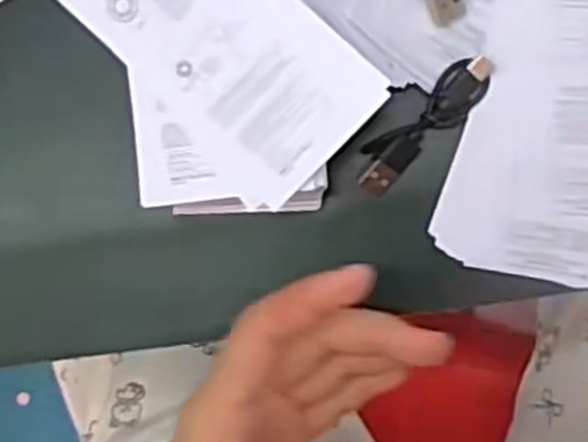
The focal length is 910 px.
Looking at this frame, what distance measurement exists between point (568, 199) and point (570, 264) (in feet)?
0.080

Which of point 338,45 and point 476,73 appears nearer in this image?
point 338,45

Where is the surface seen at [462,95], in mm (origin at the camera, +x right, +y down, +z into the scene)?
(62, -46, 328)

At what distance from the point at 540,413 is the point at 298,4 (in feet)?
1.077

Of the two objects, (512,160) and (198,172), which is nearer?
(198,172)

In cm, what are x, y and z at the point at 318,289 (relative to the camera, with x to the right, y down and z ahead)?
(0.8, 2.2, 28.8)

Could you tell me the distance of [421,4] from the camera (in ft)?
1.067

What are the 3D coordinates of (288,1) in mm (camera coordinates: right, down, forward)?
(-2, -72, 296)

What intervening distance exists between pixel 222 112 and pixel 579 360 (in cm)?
29.8

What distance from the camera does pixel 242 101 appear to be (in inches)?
12.01

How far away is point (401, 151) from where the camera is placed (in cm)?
33.5

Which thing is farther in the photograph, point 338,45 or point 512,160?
point 512,160

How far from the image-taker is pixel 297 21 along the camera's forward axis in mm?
296

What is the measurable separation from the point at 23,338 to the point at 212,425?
17.2 cm

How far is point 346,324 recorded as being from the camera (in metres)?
0.314

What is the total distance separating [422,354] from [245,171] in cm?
8.8

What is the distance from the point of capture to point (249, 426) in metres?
0.301

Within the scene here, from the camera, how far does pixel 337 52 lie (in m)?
0.295

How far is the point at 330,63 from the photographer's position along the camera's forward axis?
29.6 centimetres

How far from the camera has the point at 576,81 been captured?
0.334 m

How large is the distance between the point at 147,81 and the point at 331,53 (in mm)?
64
